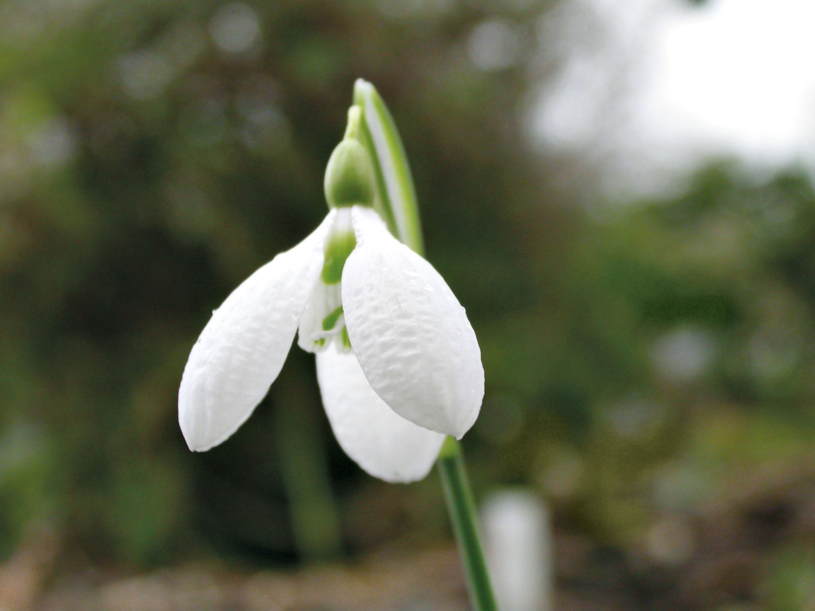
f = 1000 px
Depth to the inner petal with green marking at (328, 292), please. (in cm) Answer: That's 9.6 cm.
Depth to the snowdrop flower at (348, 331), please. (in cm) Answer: That's 8.0 cm.
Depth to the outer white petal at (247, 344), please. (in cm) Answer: That's 8.3 cm.
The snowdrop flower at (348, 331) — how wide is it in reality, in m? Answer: Just about 0.028 m.
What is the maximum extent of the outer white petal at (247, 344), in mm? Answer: Maybe 23 mm.
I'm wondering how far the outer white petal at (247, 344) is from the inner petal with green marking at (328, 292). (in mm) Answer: I get 15 mm.
